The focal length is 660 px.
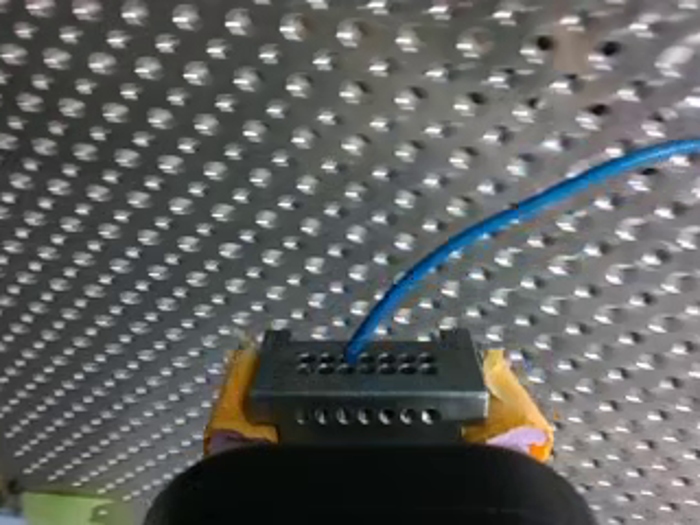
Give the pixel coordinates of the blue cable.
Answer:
(502, 219)

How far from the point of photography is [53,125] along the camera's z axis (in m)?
0.282

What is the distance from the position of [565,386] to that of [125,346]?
0.226 metres

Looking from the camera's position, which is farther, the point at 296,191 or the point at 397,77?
the point at 296,191

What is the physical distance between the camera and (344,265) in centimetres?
28.1

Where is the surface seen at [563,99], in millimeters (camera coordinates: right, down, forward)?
(69, -53, 215)

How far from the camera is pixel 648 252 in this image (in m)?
0.238

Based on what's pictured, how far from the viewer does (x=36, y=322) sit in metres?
0.366

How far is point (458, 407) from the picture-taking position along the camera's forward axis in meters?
0.112

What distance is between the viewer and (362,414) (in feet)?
0.367

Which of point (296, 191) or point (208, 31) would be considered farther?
point (296, 191)

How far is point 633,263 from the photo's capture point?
0.795 ft

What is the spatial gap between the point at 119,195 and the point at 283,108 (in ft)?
0.306

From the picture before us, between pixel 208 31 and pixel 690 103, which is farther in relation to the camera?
pixel 208 31

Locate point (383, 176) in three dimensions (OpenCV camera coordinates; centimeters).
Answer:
(1.3, -3.3, 25.0)

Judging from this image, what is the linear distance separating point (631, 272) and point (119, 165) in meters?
0.211

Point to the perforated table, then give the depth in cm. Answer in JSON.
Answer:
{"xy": [110, 219], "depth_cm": 30.4}

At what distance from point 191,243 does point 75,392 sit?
159 mm

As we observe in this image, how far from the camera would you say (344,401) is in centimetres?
11.1
